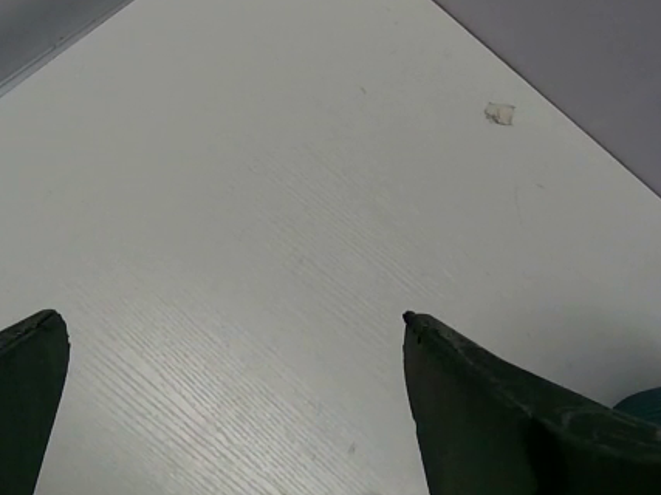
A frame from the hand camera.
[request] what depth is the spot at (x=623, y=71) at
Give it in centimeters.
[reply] 50.6 cm
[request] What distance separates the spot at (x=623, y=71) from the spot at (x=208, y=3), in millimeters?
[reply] 328 mm
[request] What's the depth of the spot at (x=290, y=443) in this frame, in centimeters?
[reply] 36.8 cm
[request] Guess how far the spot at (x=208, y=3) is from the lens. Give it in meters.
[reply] 0.462 m
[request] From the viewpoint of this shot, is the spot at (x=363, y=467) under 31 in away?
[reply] yes
